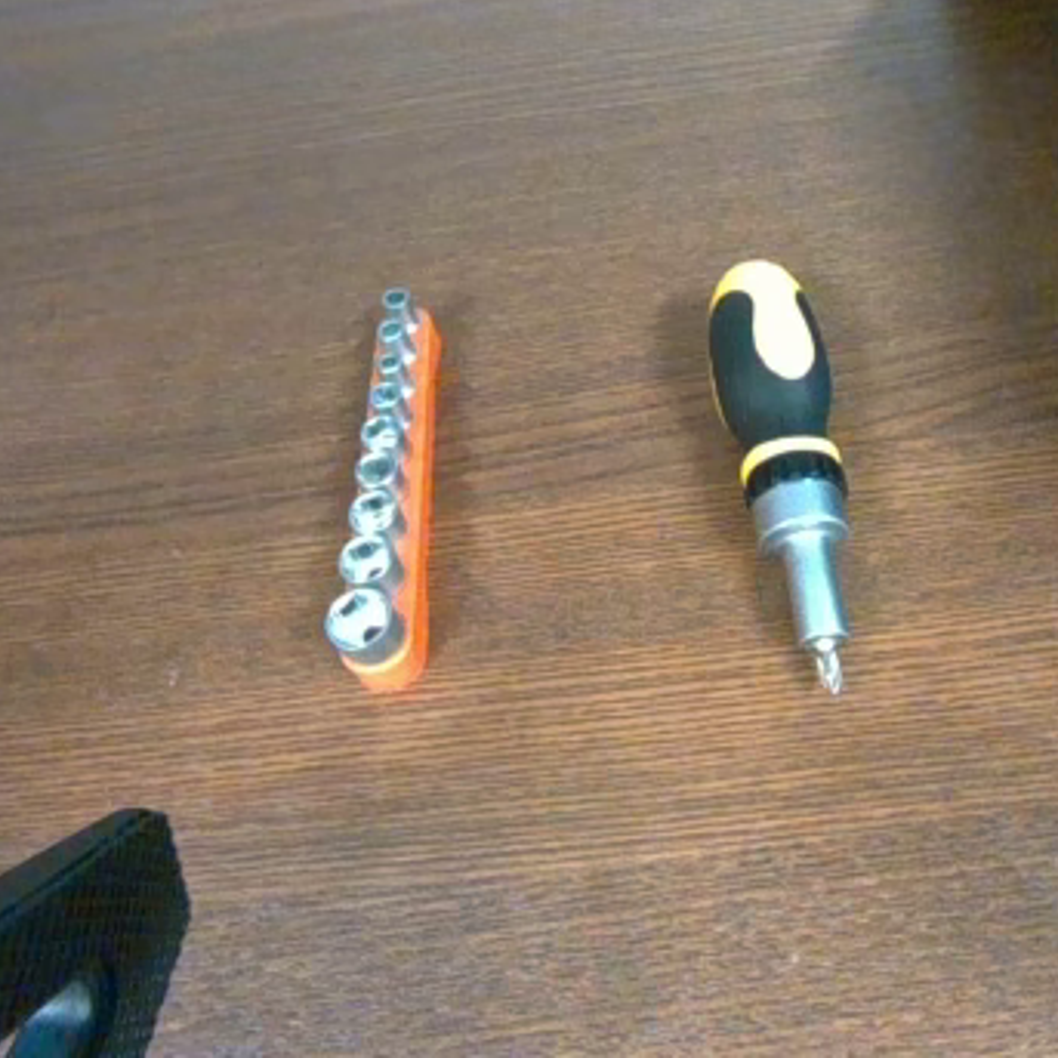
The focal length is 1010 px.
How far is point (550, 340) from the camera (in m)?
0.301
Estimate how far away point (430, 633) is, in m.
0.249
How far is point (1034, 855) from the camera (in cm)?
20.2
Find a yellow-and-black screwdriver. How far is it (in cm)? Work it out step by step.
Position in the image: (769, 362)
Edges: (744, 489), (840, 465)
Apparent size = √((840 - 744)² + (489 - 465)²) = 99 px
Actual size ≈ 2.3 cm
Depth = focal length × actual size / apparent size = 1010 × 2.3 / 99 = 23.5 cm
